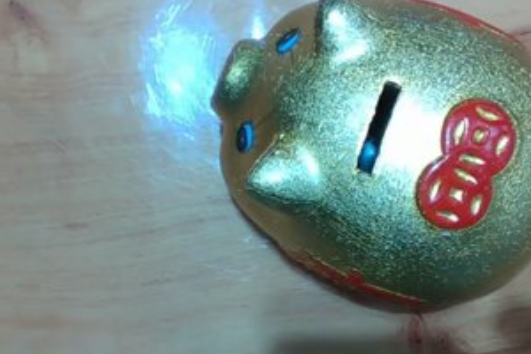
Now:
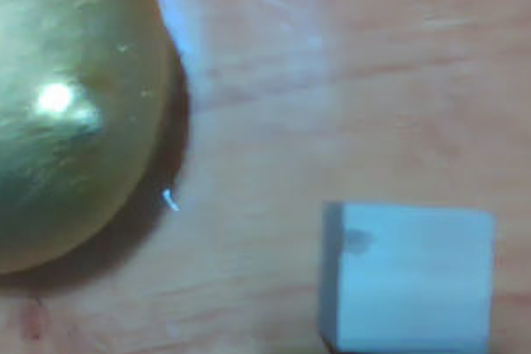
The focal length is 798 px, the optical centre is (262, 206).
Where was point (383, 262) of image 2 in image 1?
out of view
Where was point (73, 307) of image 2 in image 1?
[445, 317]
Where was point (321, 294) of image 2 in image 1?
out of view
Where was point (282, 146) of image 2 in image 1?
out of view
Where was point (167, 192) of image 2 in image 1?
hidden
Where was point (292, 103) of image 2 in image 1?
out of view
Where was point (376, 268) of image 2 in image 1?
out of view
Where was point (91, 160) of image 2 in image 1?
out of view
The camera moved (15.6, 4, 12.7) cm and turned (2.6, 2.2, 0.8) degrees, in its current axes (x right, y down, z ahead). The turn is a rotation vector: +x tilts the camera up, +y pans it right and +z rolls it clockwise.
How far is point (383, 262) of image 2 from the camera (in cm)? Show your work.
Match in image 1: out of view, so can't triangulate
Depth by eye ≈ 26.1 cm
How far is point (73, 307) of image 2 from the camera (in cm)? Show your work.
Match in image 1: (445, 317)
Lens distortion: small
With the camera's turn undone = (445, 317) rotated by (-2.6, -2.2, -0.8) degrees = (416, 351)
Disparity in x = 416 − 73 = 343 px
Pixels from centre = 416 − 262 = 154 px
Depth = (focal length × move right − pixels from centre × move ahead) ÷ disparity = (798 × 15.6 − 154 × 12.7) ÷ 343 = (12448.8 − 1955.8) ÷ 343 = 10493 ÷ 343 = 30.6 cm
